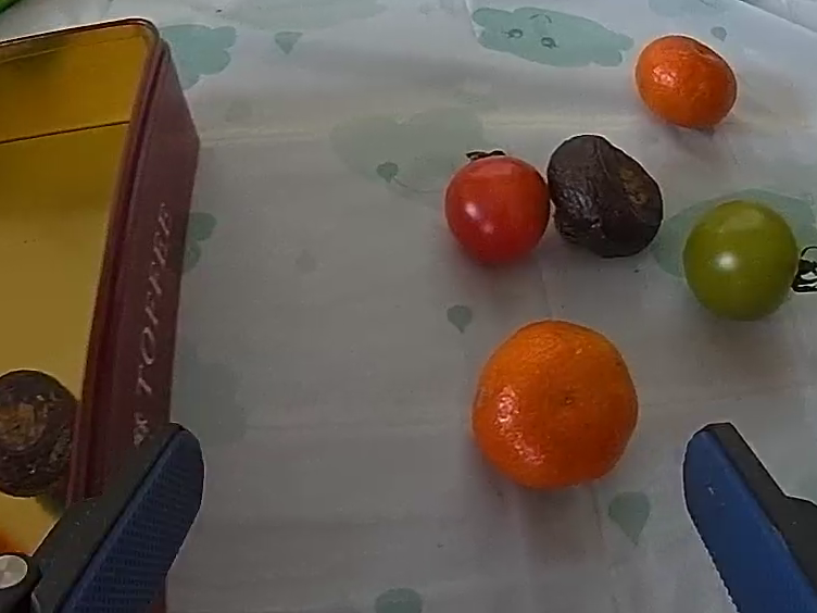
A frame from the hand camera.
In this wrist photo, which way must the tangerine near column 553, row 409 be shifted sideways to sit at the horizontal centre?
Left

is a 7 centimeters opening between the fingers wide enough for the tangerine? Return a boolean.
True

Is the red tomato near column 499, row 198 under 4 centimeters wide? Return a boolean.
True

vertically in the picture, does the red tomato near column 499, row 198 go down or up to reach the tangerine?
Down

